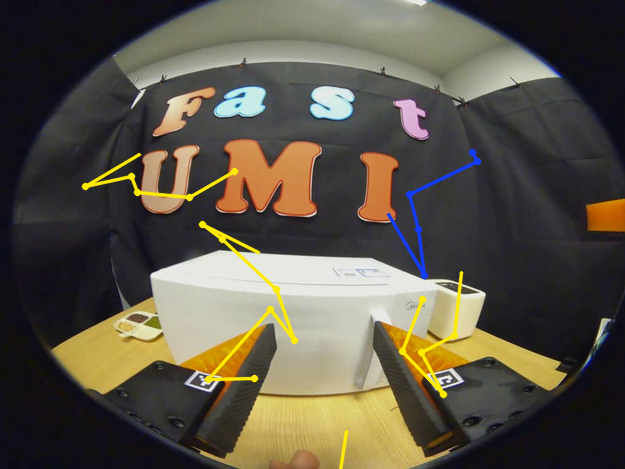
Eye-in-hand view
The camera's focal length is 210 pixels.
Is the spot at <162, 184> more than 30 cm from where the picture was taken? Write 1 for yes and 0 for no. 1
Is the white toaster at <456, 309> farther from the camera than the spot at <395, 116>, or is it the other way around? That would be the spot at <395, 116>.
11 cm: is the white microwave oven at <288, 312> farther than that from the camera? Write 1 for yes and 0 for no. 1
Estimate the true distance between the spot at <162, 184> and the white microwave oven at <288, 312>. That's roughly 80.5 cm.
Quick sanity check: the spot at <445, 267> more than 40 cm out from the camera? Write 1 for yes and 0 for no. 1
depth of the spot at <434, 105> Close to 76.4 cm.
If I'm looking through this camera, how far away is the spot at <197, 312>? The camera is 22.1 cm from the spot at <197, 312>.
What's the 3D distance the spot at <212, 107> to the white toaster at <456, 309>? Approximately 121.7 cm.
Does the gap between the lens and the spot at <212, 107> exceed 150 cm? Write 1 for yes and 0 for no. 0
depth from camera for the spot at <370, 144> That's 73.4 cm.
